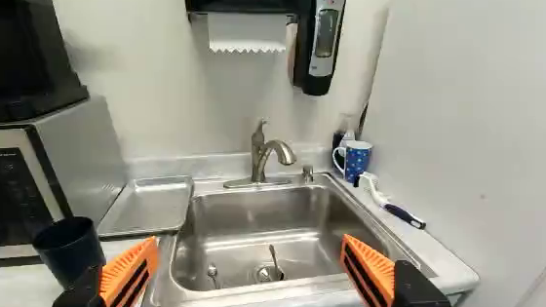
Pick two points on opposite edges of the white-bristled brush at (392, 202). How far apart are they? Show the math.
Physical span ≈ 26.8 cm
Edge pixels: (359, 175), (423, 227)
Span in pixels = sqrt((423 - 359)^2 + (227 - 175)^2) = 82 px
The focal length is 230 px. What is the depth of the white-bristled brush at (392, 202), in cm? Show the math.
Distance = focal length * physical span / span in pixels = 230 * 26.8 / 82 = 75.2 cm
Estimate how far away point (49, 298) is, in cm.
48.4
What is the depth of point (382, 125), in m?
0.783
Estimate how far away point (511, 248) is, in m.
0.434
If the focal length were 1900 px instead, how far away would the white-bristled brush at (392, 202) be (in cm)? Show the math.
Distance = focal length * physical span / span in pixels = 1900 * 26.8 / 82 = 621.0 cm
